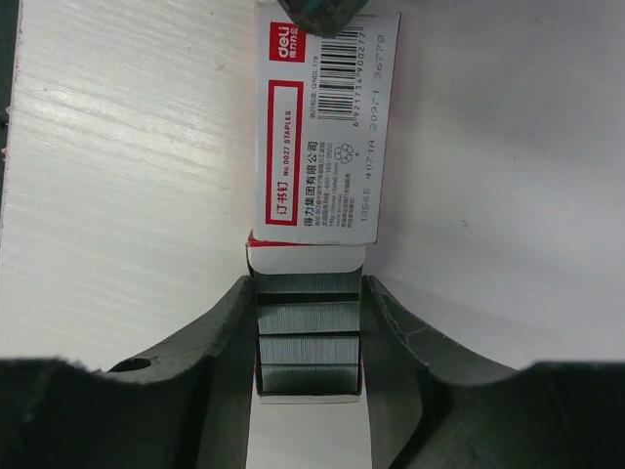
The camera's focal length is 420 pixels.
How far off is the red-and-white staple box seen at [324, 127] from whoever took this picture, in mm? Return JSON.
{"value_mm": 120}
How far off is the surface at [281, 28] from whoever took this picture, in mm? Return JSON.
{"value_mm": 112}
How far off is the surface at [541, 353] from whoever took this picture, in mm? Return JSON.
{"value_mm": 167}
How far off is the surface at [408, 322] from whoever took this picture, in mm? Return JSON.
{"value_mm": 99}
